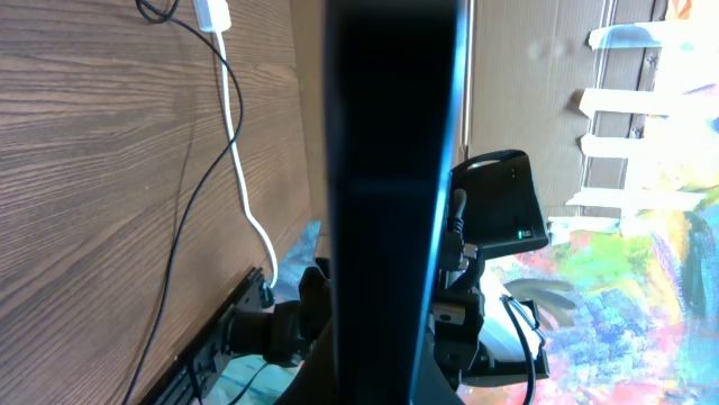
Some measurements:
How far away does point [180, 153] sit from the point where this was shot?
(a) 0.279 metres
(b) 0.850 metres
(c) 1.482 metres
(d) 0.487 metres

d

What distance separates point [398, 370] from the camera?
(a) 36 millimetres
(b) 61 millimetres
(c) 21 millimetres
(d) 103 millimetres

b

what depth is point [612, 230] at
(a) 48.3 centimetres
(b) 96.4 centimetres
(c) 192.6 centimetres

b

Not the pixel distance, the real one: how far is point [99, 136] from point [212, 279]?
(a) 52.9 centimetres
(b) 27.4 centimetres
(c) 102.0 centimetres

b

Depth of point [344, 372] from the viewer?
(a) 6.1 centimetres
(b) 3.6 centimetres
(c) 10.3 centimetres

a

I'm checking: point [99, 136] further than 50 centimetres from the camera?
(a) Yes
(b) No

b

